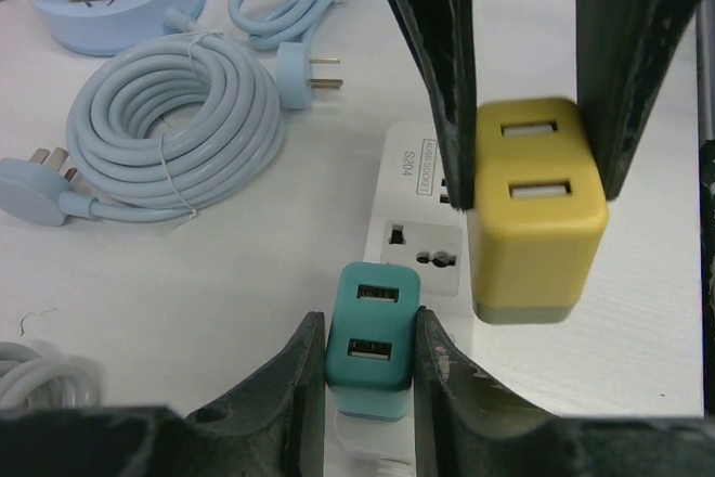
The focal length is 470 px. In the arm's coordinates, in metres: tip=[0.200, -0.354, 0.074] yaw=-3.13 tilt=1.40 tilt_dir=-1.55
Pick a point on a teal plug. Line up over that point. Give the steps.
Teal plug: pixel (373, 324)
Going straight down, the gripper lands at: (372, 320)
Error right in the picture: about 0.001 m
Error up in the picture: about -0.006 m
Picture right, in the arm's axes = (cos(yaw), sin(yaw)) = (cos(-3.13), sin(-3.13)) = (-1.000, -0.012)
Picture up, in the arm's axes = (-sin(yaw), cos(yaw)) = (0.012, -1.000)
Move = error right * picture right + error up * picture up = 0.001 * (-1.000, -0.012) + (-0.006) * (0.012, -1.000) = (-0.001, 0.006) m
New position = tip + move = (0.200, -0.354) + (-0.001, 0.006) = (0.199, -0.348) m
Length of the move = sqrt((-0.001)^2 + 0.006^2) = 0.006 m
Already lined up (within 0.02 m)? 0.006 < 0.02, so yes
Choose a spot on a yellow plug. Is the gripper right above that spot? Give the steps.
Yellow plug: pixel (538, 216)
Going straight down, the gripper lands at: (372, 320)
Error right in the picture: about 0.036 m
Error up in the picture: about -0.005 m (as if seen from straight overhead; perspective puts the point's pixel above the landing spot)
Picture right, in the arm's axes = (cos(yaw), sin(yaw)) = (cos(-3.13), sin(-3.13)) = (-1.000, -0.012)
Picture up, in the arm's axes = (-sin(yaw), cos(yaw)) = (0.012, -1.000)
Move = error right * picture right + error up * picture up = 0.036 * (-1.000, -0.012) + (-0.005) * (0.012, -1.000) = (-0.036, 0.005) m
New position = tip + move = (0.200, -0.354) + (-0.036, 0.005) = (0.164, -0.349) m
Length of the move = sqrt((-0.036)^2 + 0.005^2) = 0.036 m
Lined up (within 0.02 m)? 0.036 >= 0.02, so no
